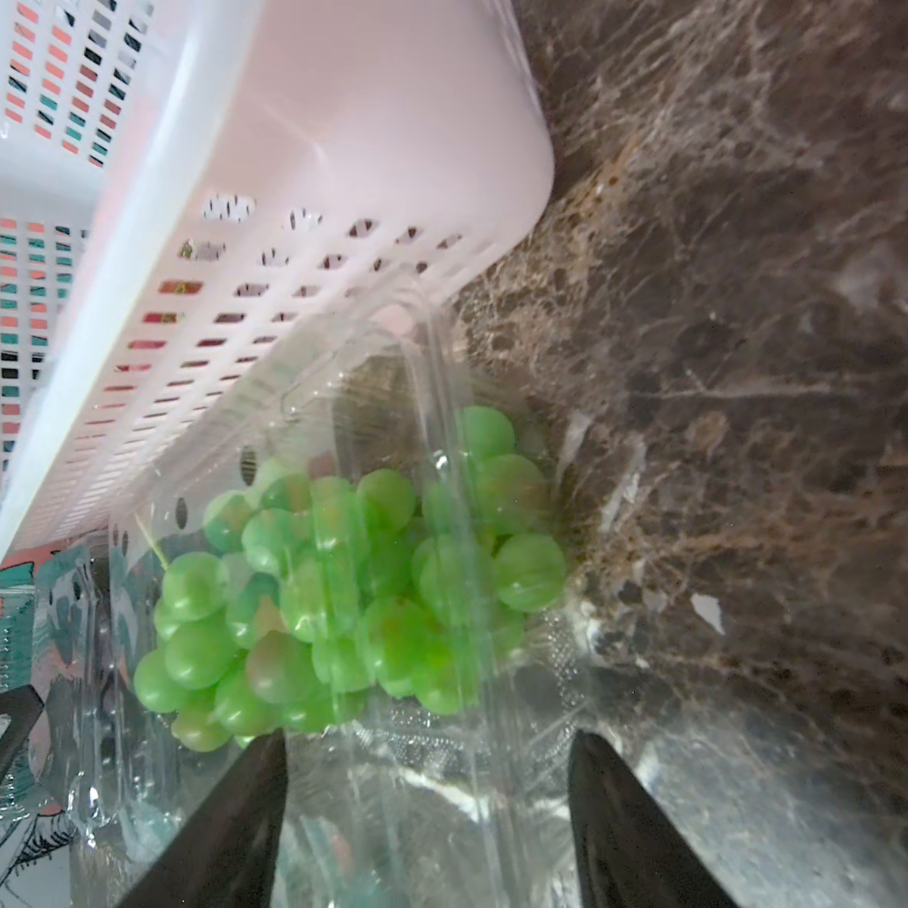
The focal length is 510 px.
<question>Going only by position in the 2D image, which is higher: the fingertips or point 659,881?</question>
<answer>The fingertips</answer>
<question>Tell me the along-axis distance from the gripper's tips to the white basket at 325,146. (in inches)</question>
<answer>1.1 in</answer>
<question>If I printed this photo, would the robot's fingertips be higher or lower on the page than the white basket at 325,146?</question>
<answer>Lower</answer>
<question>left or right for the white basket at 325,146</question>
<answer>Left</answer>
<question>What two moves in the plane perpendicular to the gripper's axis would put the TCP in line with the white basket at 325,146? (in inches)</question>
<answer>Left: 0.6 in, up: 3.7 in</answer>
